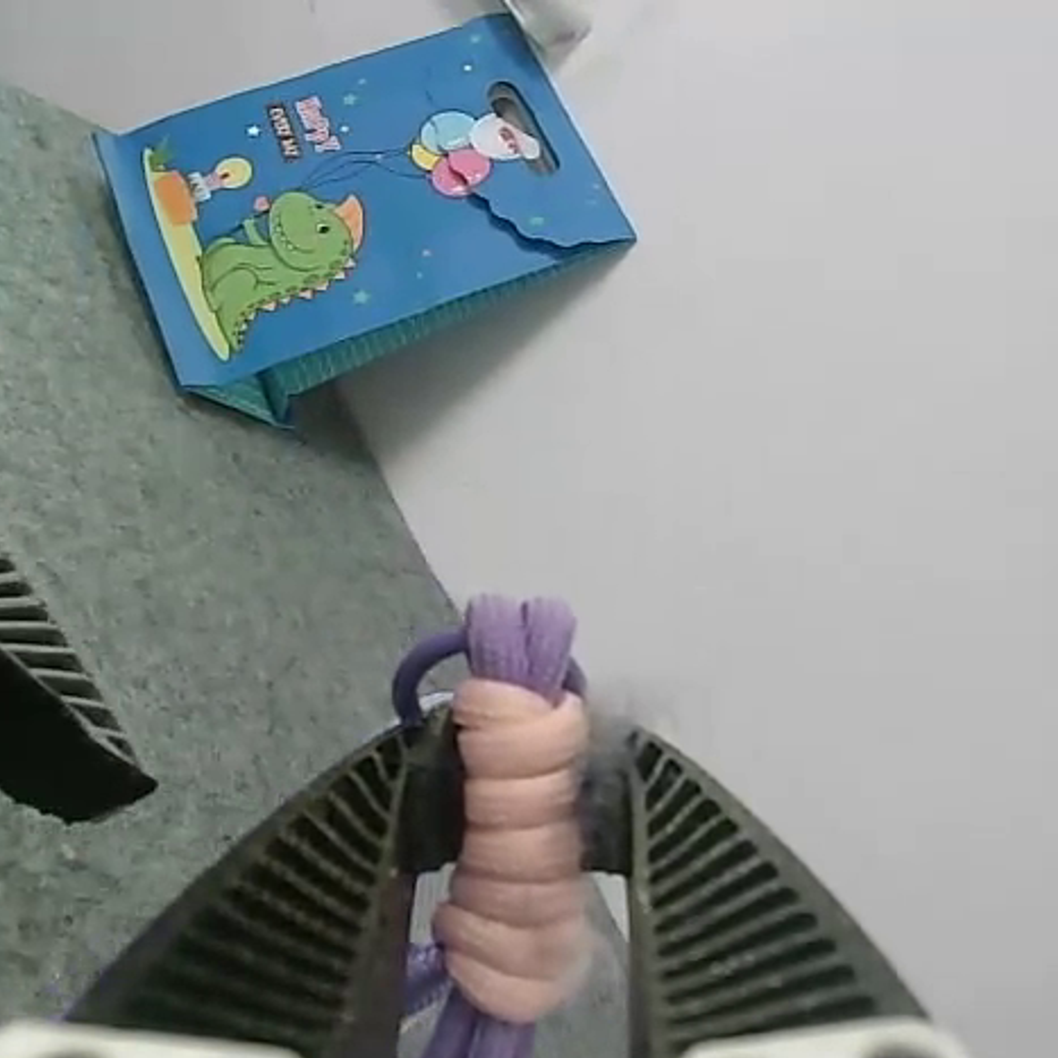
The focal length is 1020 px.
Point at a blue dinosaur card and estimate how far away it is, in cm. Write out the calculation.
Position in the image: (370, 191)
Edge pixels: (142, 294), (579, 134)
Apparent size = √((579 − 142)² + (294 − 134)²) = 465 px
True size ≈ 26.7 cm
Distance from the camera = focal length × true size / apparent size = 1020 × 26.7 / 465 = 58.6 cm
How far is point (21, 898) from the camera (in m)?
0.322
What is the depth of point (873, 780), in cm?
50.4
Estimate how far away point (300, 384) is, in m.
0.581
